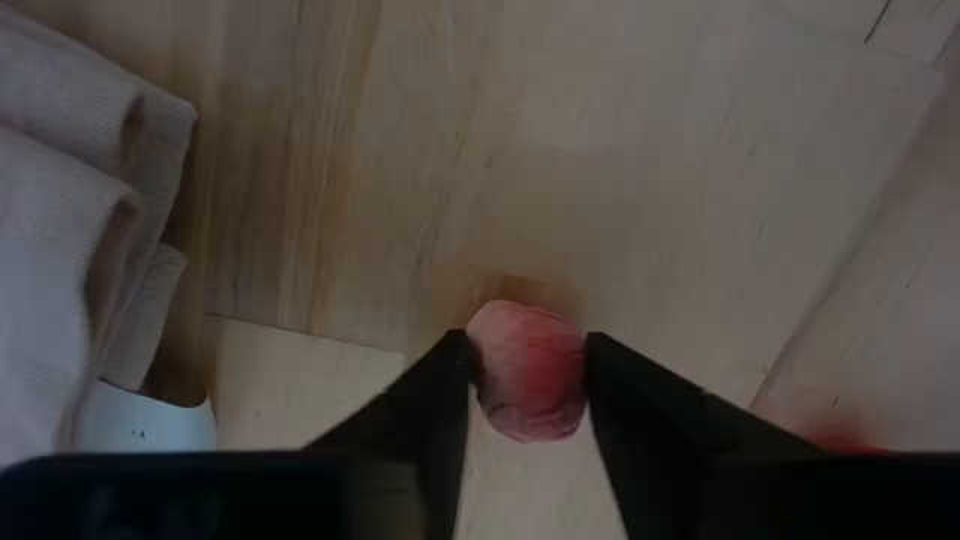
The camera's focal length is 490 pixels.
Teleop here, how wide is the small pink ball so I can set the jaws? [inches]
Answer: 0.8 in
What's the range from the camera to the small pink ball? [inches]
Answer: 3.9 in
